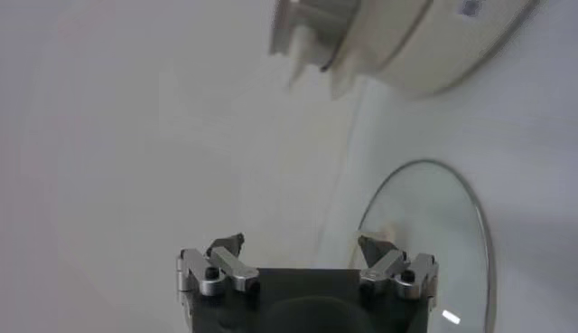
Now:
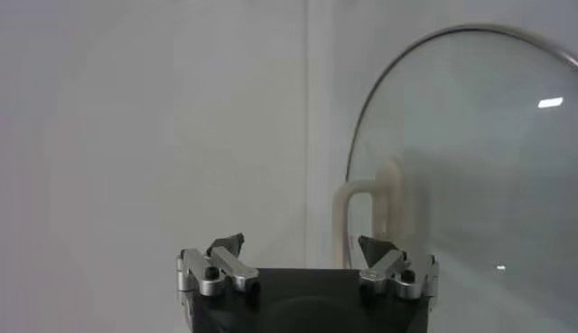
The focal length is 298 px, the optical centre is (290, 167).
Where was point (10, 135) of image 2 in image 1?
[125, 115]
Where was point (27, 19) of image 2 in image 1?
[163, 38]
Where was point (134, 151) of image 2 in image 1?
[206, 150]
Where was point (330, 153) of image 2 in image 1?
[354, 196]
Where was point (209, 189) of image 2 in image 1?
[253, 194]
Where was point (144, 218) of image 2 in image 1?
[199, 202]
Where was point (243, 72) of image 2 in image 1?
[304, 113]
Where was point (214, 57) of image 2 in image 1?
[286, 96]
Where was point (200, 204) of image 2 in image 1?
[242, 204]
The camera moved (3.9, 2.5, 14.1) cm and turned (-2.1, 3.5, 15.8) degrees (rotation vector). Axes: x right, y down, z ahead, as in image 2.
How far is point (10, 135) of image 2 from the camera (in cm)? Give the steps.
Same point in image 1: (125, 115)
Lens distortion: small
Corrected for the turn = (125, 115) rotated by (2.1, -3.5, -15.8) degrees = (90, 153)
Shift in x = 90 - 10 = 80 px
Pixels from centre = 90 - 290 = -200 px
Depth = (focal length * move right - pixels from centre * move ahead) / shift = (298 * 3.9 - (-200) * 14.1) / 80 = (1162.2 - (-2820)) / 80 = 3982.2 / 80 = 49.8 cm
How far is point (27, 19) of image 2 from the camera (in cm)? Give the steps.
Same point in image 1: (163, 38)
Lens distortion: small
Corrected for the turn = (163, 38) rotated by (2.1, -3.5, -15.8) degrees = (105, 65)
Shift in x = 105 - 27 = 78 px
Pixels from centre = 105 - 290 = -185 px
Depth = (focal length * move right - pixels from centre * move ahead) / shift = (298 * 3.9 - (-185) * 14.1) / 78 = (1162.2 - (-2608.5)) / 78 = 3770.7 / 78 = 48.3 cm
